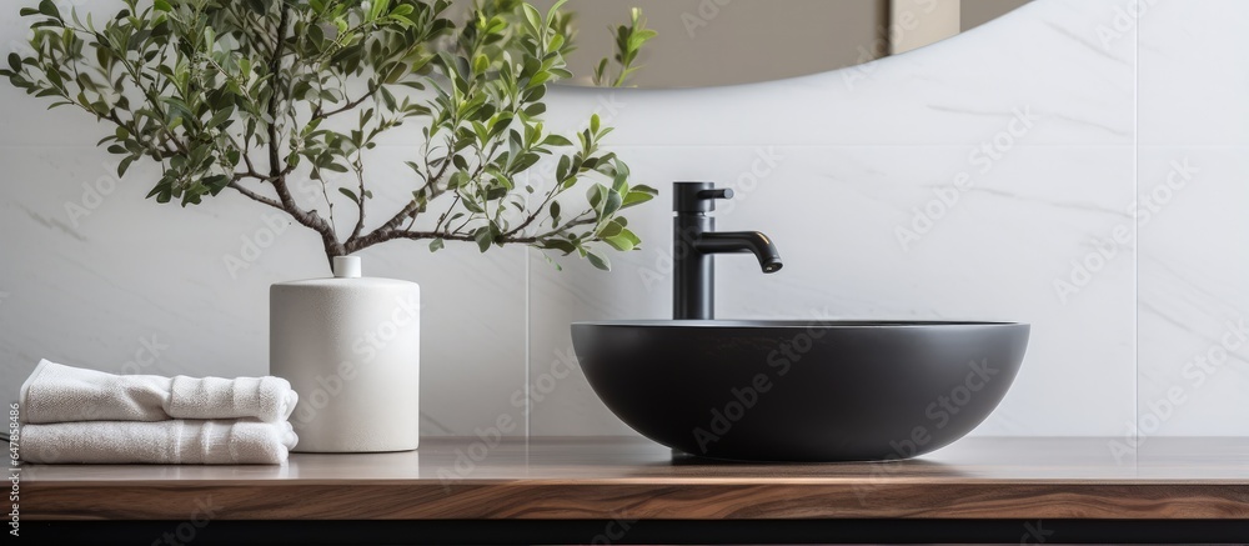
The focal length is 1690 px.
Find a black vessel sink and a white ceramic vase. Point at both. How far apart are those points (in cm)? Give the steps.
Black vessel sink: pixel (801, 384), depth: about 140.4 cm
White ceramic vase: pixel (349, 359), depth: about 155.2 cm
Gap across the image: about 40.0 cm
Depth gap = 155.2 - 140.4 = 14.8 cm
Total distance = sqrt(gap across the image^2 + depth gap^2) = sqrt(40.0^2 + 14.8^2) = 42.7 cm
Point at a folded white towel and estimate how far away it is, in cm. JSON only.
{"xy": [150, 397], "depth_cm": 144.6}
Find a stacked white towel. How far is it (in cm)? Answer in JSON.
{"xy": [155, 417], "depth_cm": 145.6}
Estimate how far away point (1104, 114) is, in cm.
179.4
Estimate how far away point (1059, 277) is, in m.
1.79
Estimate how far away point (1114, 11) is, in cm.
180.0
